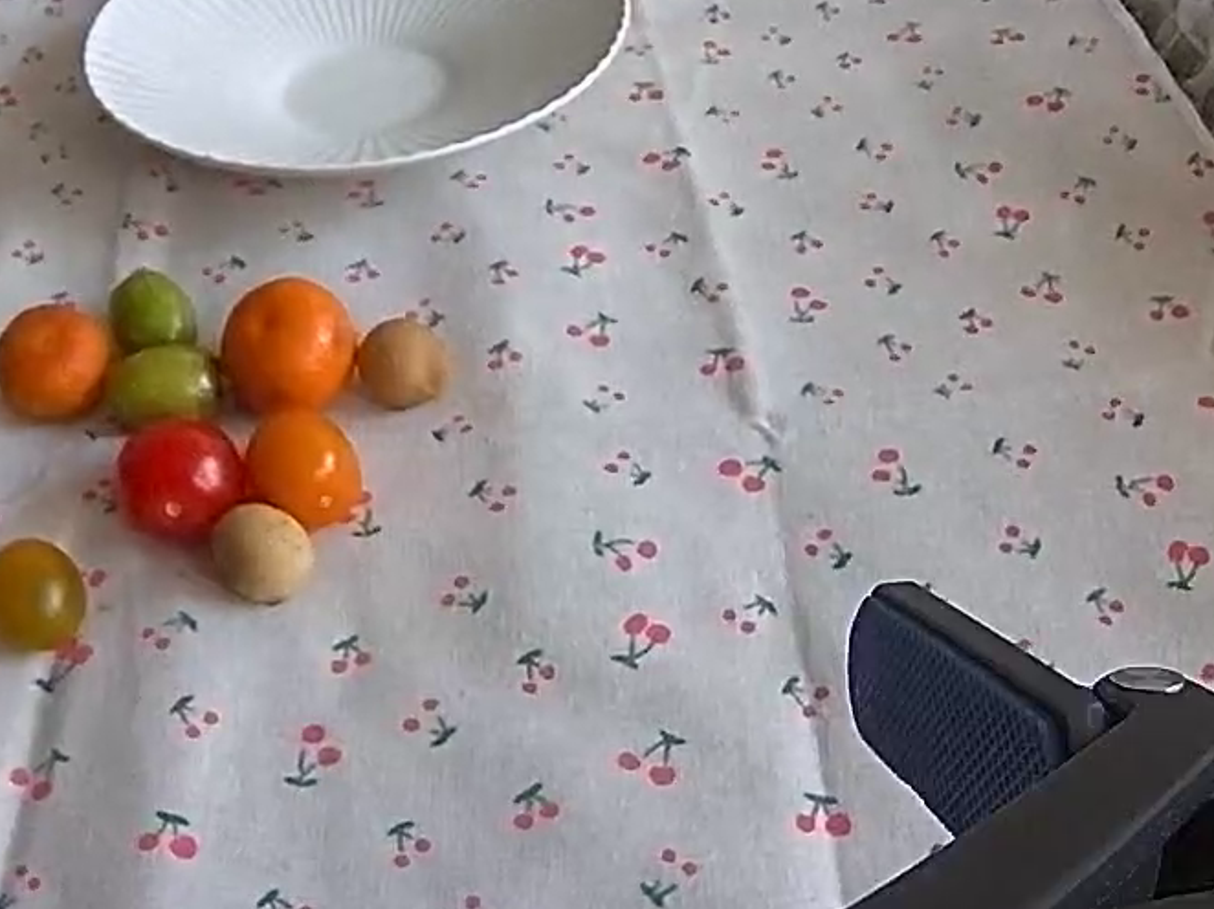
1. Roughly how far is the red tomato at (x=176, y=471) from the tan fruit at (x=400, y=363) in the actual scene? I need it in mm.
Around 77mm
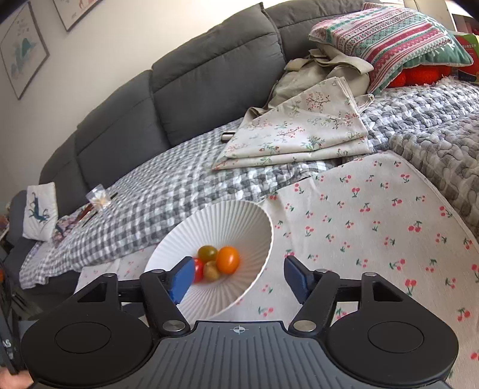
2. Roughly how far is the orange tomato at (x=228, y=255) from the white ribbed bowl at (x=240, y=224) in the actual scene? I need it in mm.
Around 64mm
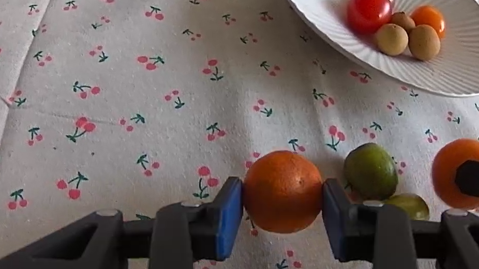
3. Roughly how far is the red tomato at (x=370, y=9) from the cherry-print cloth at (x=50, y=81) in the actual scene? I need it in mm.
Around 241mm
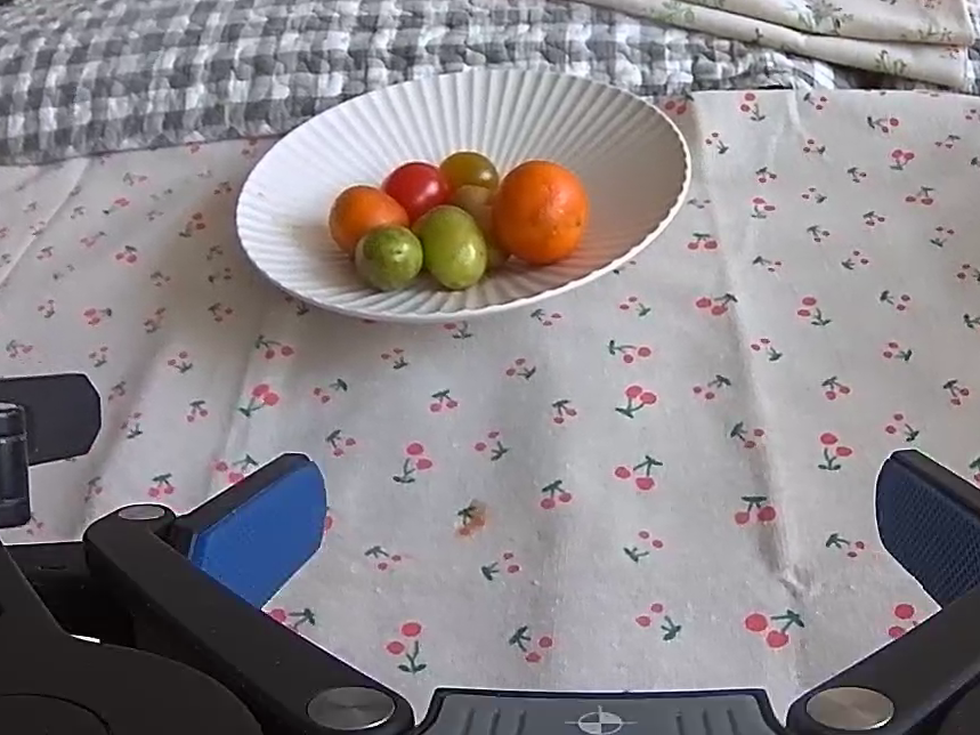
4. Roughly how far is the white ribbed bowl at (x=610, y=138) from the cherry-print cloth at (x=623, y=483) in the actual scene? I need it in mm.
Around 202mm
